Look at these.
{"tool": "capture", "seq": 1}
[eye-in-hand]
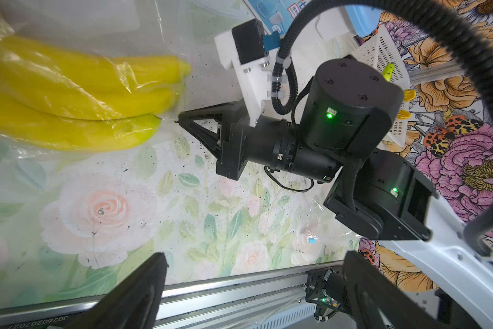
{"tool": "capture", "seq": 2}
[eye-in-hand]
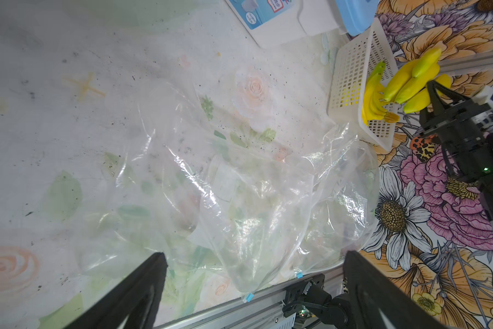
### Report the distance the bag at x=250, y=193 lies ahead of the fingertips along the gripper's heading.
around 23.4 cm

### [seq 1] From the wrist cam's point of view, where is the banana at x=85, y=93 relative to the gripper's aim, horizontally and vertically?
left by 17.2 cm / up by 5.9 cm

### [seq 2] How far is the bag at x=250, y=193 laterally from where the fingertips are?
left by 1.3 cm

